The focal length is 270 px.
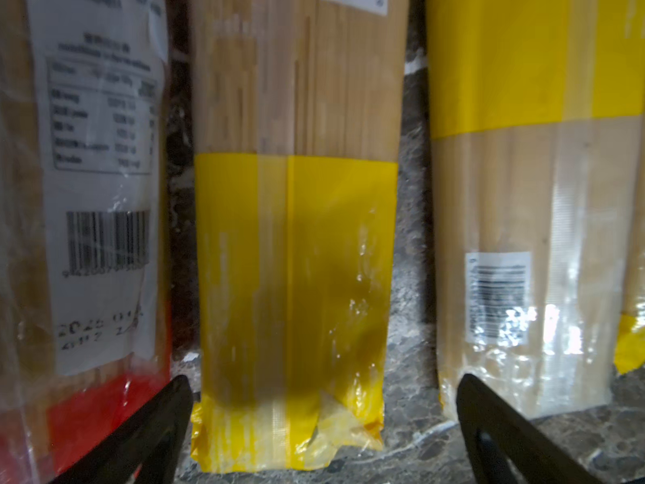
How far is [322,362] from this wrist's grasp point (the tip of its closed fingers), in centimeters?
1.2

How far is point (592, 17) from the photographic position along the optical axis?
9.6cm

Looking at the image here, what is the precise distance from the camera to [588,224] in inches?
4.29

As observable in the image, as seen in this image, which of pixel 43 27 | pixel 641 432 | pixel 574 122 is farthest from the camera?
pixel 641 432

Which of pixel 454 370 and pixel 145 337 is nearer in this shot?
pixel 145 337

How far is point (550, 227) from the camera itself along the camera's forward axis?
10.8 cm

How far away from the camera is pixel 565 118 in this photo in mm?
102

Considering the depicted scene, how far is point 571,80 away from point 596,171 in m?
0.034

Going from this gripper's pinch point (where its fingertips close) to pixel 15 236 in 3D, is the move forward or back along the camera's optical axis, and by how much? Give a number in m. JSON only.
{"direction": "back", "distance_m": 0.018}

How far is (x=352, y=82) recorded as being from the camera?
0.309 feet

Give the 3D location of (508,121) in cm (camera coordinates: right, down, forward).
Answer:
(7.2, -4.4, 10.3)

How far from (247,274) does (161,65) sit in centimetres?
7.3

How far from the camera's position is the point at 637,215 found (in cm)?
12.2

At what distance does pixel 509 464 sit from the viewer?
0.269 ft

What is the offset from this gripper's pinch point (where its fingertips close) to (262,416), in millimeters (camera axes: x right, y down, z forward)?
(-24, 15, 11)

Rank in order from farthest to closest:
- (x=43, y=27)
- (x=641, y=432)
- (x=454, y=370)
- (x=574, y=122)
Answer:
(x=641, y=432), (x=454, y=370), (x=574, y=122), (x=43, y=27)

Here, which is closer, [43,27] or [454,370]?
[43,27]

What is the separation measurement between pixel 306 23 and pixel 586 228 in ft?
0.424

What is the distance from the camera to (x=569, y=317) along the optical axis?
0.379ft

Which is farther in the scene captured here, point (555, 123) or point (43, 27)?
point (555, 123)

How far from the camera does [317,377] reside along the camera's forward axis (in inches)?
4.27

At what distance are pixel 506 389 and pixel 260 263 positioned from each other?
12.1 centimetres

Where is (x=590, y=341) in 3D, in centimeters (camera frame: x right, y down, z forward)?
(11.6, 4.0, 11.9)

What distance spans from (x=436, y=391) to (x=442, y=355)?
3.0cm

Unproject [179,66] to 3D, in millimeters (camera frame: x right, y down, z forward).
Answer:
(-58, -67, 108)

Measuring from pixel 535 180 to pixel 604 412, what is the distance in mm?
158

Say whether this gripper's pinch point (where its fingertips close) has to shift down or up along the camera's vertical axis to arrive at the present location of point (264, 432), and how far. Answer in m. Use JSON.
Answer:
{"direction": "down", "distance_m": 0.022}
